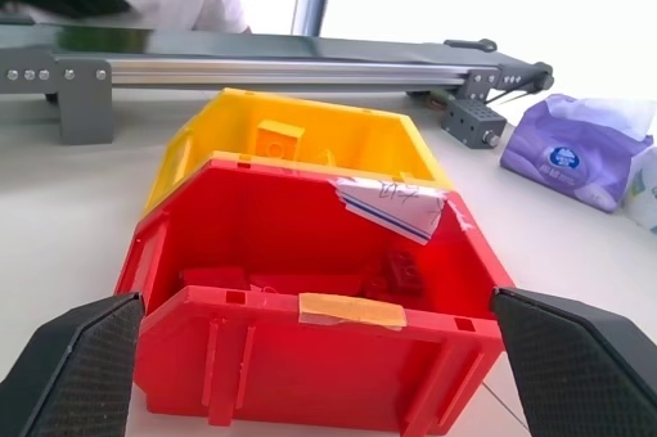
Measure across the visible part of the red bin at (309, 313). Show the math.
True span ≈ 12.6 cm
Endpoints: (295, 421), (329, 176)
Span in the image = sqrt((329 - 295)^2 + (421 - 176)^2) = 247 px
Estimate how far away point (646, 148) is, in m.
0.49
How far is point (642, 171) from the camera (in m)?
0.47
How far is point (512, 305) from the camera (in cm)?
9.5
